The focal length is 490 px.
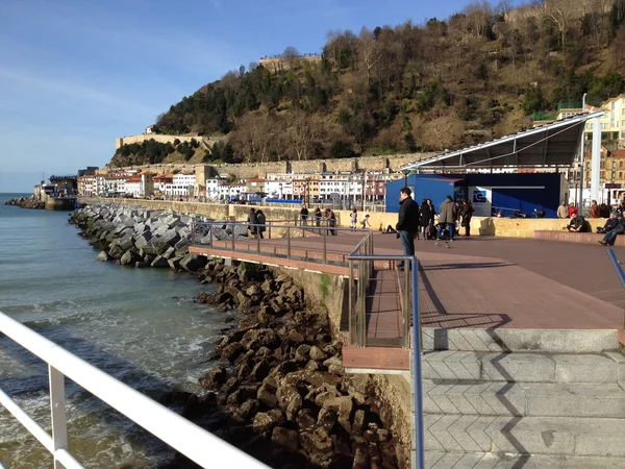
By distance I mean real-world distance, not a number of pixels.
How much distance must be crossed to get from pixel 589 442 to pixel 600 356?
41.9 inches

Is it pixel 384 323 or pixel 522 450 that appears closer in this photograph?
pixel 522 450

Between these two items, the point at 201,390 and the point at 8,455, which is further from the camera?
the point at 201,390

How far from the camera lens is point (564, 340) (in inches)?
200

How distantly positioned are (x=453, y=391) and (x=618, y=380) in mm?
1572

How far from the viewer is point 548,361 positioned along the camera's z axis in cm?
472

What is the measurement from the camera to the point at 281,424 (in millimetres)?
7605

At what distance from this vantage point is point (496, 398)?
4.42 m

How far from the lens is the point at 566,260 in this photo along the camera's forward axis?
11.3m

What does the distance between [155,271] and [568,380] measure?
2241 centimetres

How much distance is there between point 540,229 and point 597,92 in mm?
72919

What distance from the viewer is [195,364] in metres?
11.1

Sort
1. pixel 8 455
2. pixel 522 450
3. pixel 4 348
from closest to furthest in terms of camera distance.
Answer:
pixel 522 450, pixel 8 455, pixel 4 348

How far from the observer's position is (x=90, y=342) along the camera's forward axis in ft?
42.9

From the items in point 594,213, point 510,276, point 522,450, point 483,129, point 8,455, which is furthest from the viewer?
point 483,129

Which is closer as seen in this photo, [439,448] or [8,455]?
[439,448]

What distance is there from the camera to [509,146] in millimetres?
22312

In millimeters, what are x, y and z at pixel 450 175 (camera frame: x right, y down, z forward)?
(6619, -2822, 23594)

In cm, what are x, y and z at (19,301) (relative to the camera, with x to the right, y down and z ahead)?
(-1108, 254, 1859)

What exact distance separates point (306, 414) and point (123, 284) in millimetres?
16392

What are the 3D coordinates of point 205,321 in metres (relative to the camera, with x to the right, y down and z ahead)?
(-3.20, 2.61, 14.75)

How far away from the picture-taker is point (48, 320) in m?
15.7

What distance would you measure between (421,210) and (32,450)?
497 inches
